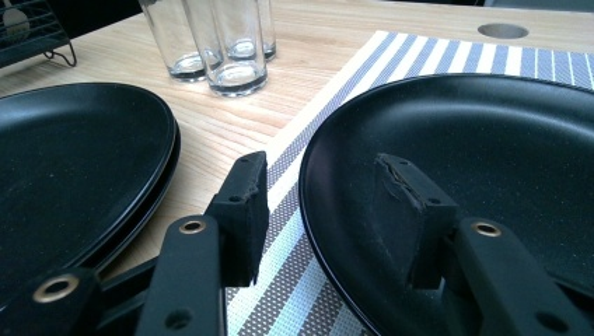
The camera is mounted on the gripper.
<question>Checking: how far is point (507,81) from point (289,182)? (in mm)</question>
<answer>164</answer>
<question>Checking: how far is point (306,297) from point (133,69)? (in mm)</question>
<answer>335</answer>
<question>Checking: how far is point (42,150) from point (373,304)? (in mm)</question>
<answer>238</answer>
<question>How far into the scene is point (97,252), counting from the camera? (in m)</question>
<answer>0.127</answer>
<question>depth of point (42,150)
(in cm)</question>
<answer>21.2</answer>
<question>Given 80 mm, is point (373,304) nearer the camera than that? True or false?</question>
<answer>False</answer>
